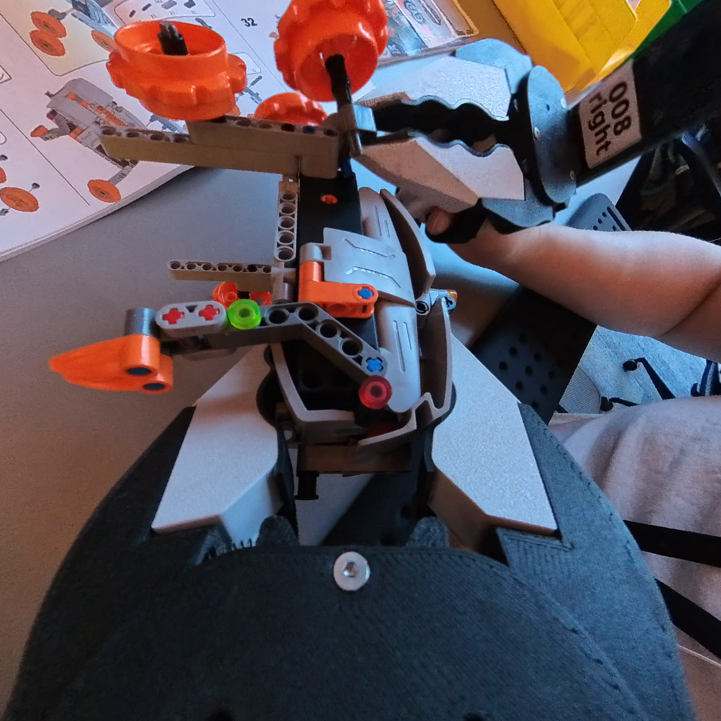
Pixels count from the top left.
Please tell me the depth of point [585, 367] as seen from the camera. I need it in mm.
Somewhere near 1538 mm.
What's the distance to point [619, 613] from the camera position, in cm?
It's about 4.8 cm away.
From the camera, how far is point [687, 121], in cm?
Roughly 14.1 cm.
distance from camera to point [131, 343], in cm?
Its depth is about 6.8 cm.
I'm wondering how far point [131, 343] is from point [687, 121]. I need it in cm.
Just about 24.3 cm.
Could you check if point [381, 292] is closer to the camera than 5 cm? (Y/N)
N
